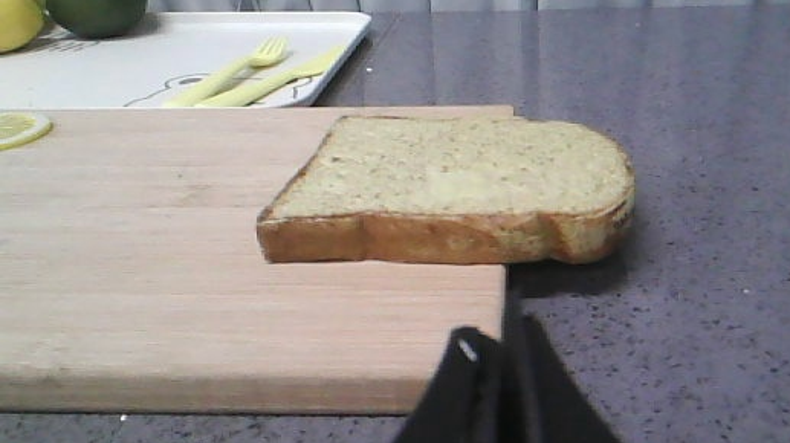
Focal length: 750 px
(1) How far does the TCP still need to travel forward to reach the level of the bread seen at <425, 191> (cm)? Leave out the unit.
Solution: 17.6
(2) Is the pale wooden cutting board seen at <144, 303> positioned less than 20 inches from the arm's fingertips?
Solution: Yes
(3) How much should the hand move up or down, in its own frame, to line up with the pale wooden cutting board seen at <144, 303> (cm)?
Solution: 6.3 down
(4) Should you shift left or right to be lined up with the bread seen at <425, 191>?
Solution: left
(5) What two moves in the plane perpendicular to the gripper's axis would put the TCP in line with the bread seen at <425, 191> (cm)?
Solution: 2.7 left, 3.9 down
